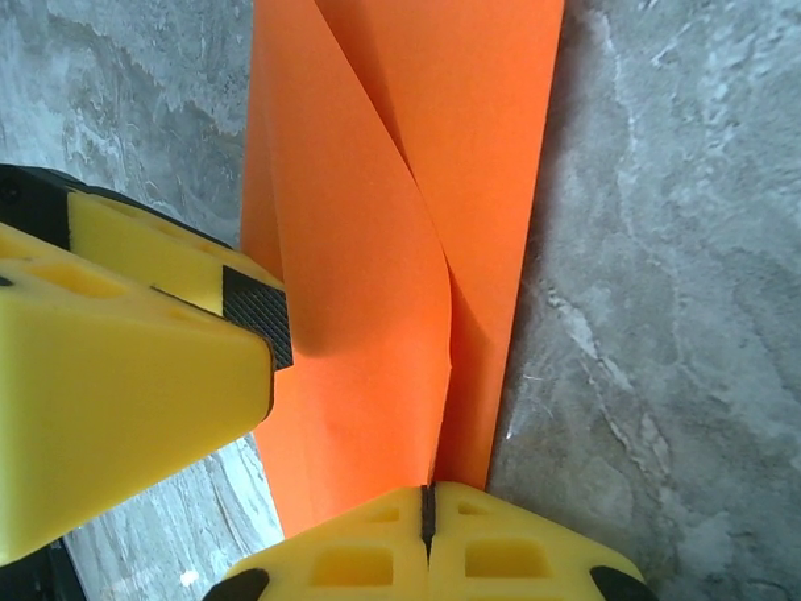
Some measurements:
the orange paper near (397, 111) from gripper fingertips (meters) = 0.072
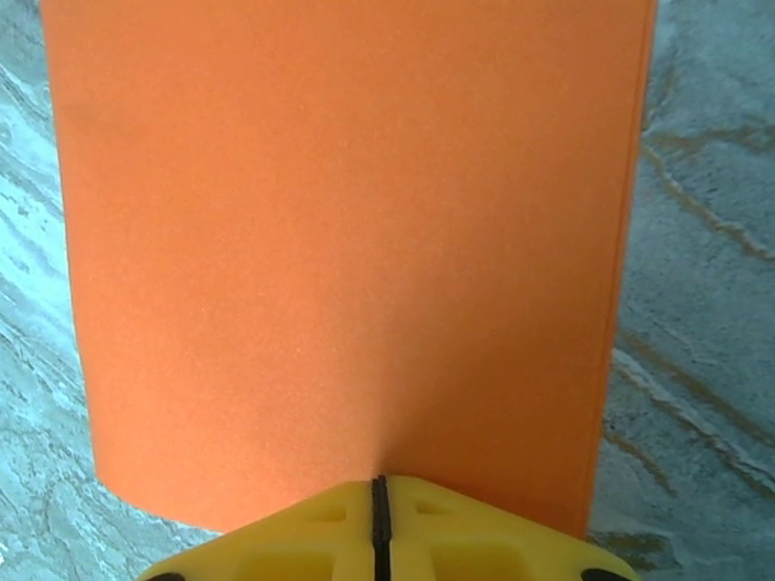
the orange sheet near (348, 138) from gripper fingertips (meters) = 0.057
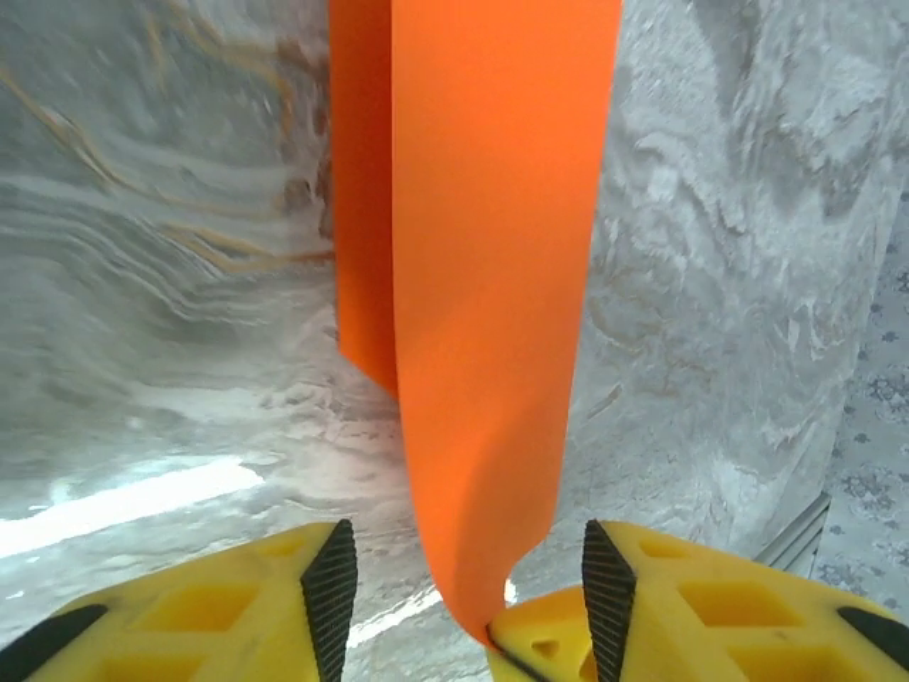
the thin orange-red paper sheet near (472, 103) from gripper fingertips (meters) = 0.101
